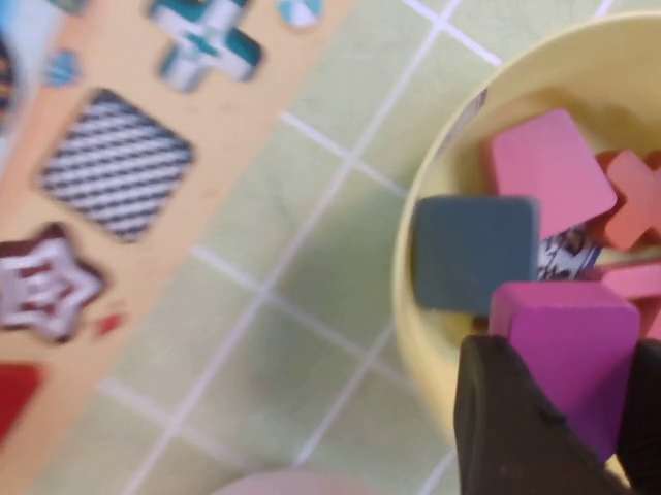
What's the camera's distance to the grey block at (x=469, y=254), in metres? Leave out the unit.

0.157

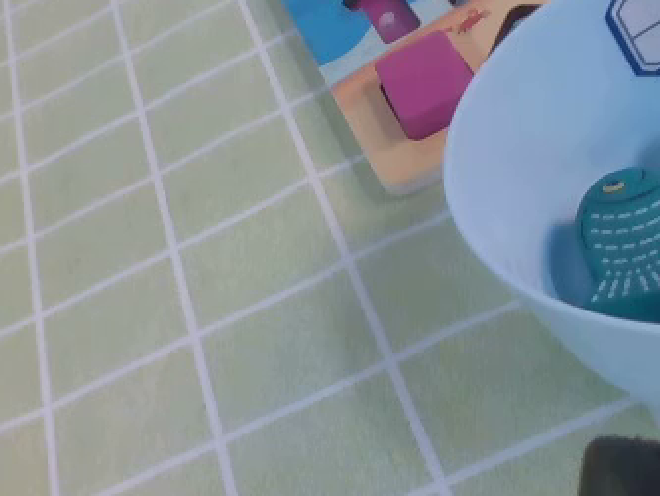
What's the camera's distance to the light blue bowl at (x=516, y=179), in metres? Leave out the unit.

0.304

